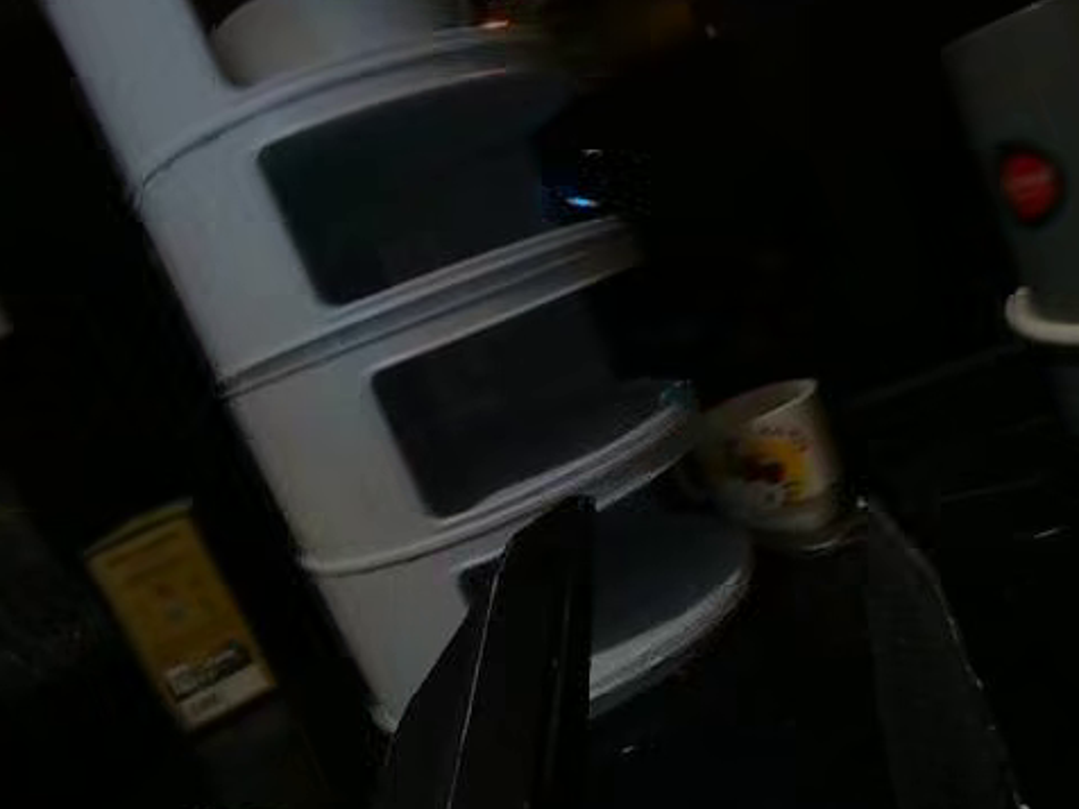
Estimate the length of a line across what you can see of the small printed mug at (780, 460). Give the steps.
Actual size ≈ 8.0 cm
Endpoints: (706, 483), (832, 446)
Size in pixels = √((832 − 706)² + (483 − 446)²) = 131 px
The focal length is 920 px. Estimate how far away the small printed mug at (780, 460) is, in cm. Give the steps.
Depth = focal length × actual size / size in pixels = 920 × 8.0 / 131 = 56.2 cm
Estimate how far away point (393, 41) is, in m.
0.459
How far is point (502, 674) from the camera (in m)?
0.075
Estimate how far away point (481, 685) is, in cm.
7.4
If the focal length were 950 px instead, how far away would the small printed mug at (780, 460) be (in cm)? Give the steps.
Depth = focal length × actual size / size in pixels = 950 × 8.0 / 131 = 58.0 cm
